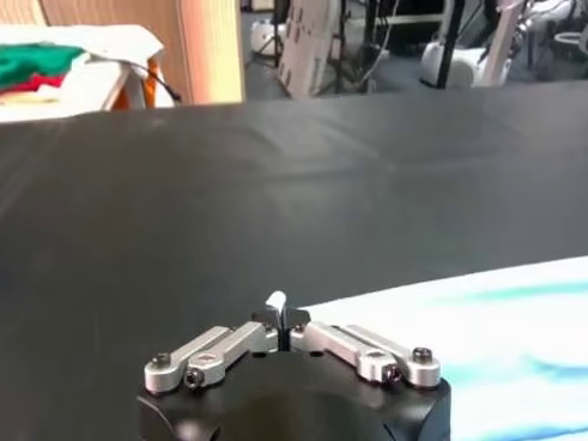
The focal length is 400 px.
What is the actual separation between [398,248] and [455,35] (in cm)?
233.7

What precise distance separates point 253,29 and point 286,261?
3852mm

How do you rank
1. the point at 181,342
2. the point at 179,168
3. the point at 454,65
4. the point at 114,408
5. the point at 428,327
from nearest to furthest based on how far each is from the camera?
the point at 114,408
the point at 181,342
the point at 428,327
the point at 179,168
the point at 454,65

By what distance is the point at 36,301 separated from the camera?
24.8 centimetres

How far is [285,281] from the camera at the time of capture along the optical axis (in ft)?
0.874

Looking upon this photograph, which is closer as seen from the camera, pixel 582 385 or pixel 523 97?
pixel 582 385

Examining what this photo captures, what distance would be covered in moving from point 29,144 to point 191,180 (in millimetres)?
223

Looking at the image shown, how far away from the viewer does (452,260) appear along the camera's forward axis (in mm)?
284

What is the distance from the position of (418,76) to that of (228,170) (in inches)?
124.12

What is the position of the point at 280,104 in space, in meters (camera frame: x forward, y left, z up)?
(0.510, 0.018, 0.149)

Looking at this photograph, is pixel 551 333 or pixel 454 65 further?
pixel 454 65

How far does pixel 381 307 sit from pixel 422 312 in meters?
0.026

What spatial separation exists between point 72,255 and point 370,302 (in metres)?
0.220

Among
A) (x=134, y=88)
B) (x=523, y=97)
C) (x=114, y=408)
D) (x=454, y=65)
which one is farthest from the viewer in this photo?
(x=454, y=65)

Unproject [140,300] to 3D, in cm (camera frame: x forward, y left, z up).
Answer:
(25.1, 10.1, -5.2)

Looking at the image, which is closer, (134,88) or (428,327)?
(428,327)

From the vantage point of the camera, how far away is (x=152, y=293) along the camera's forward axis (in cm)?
25.6

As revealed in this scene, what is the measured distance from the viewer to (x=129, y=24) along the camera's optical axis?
4.936ft

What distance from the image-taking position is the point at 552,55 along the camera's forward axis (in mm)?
2999

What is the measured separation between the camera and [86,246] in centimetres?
29.2

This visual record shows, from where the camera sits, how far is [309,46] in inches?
97.93

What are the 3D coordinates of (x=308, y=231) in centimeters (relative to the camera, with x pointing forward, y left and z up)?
(30.8, -1.0, -0.9)

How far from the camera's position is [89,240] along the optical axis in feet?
0.976
